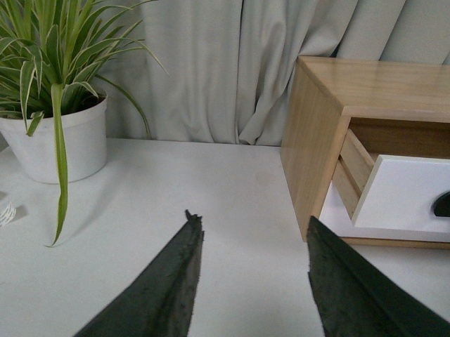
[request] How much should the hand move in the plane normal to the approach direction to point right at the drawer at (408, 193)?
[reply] It's 0.152 meters right and 0.068 meters down in the gripper's frame.
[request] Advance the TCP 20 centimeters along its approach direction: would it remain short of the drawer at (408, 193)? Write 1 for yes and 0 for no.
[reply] 0
